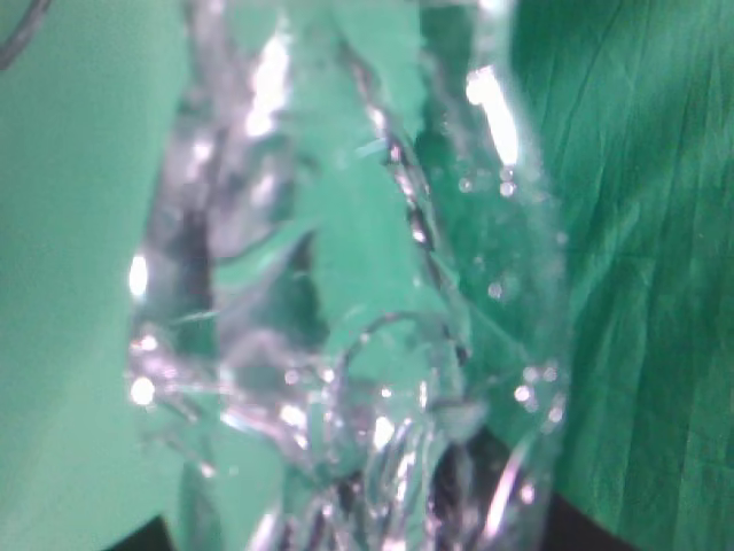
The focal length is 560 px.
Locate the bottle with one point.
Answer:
(357,299)

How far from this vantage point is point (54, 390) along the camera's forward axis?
17.5 cm

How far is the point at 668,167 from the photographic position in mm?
371

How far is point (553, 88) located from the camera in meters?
0.398

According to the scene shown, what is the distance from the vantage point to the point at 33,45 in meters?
0.160

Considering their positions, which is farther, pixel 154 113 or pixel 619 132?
pixel 619 132

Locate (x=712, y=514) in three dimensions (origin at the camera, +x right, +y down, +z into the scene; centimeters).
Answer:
(21.1, 16.0, 34.7)

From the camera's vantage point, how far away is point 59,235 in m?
0.170

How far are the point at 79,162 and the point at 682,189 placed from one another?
1.150ft

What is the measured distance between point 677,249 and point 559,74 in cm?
14.3

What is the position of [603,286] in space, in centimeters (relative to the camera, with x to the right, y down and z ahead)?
(15.9, 2.1, 38.2)

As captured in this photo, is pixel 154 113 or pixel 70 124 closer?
pixel 70 124

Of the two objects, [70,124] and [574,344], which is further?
[574,344]

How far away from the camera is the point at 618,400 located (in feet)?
1.230

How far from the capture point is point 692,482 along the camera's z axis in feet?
1.161

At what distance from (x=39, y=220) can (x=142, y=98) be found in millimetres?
54

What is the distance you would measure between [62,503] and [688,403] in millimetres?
349

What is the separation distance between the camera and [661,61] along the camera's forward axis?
1.233ft
